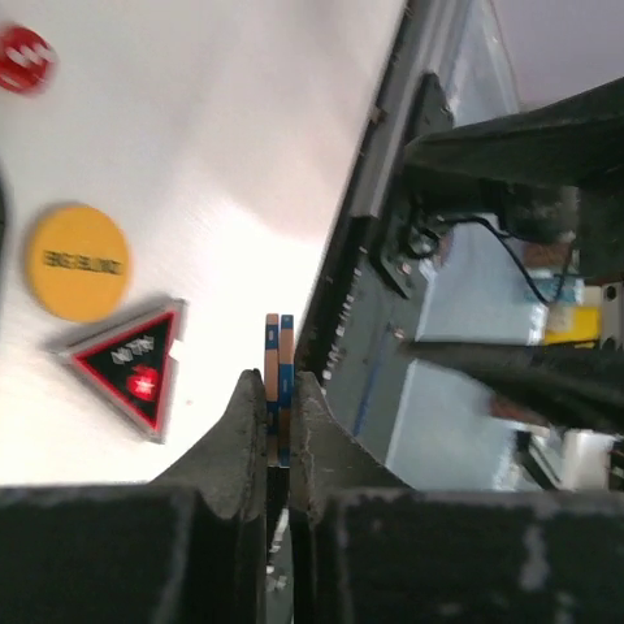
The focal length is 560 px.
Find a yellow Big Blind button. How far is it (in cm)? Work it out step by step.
Location: (79, 256)
Edges: (61, 316), (96, 210)
Span in the image = √((96 − 61)² + (316 − 210)²) = 112 px
Actual span ≈ 4.7 cm
Distance = focal length × actual span / span in the image = 560 × 4.7 / 112 = 23.5 cm
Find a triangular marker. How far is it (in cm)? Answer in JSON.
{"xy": [117, 354], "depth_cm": 24.3}
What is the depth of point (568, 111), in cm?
17.9
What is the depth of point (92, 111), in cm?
23.5
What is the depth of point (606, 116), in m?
0.173
